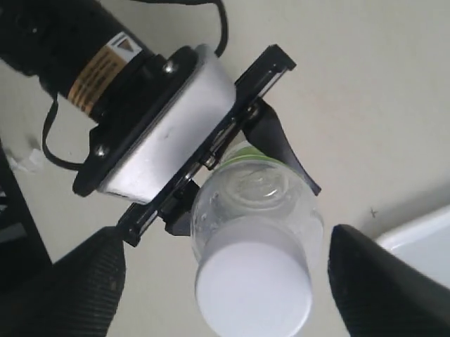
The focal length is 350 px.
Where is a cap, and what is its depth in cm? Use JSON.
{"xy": [254, 291], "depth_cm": 11.5}
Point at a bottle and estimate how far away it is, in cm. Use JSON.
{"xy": [256, 225], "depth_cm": 12.5}
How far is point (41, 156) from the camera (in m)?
0.381
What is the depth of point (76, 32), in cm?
19.1
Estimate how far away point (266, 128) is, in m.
0.211
